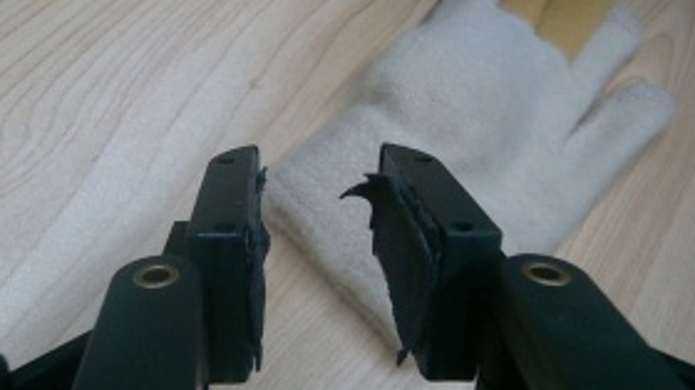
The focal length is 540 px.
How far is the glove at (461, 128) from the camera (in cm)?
19.3
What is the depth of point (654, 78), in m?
0.239
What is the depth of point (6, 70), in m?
0.180
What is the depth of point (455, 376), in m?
0.086
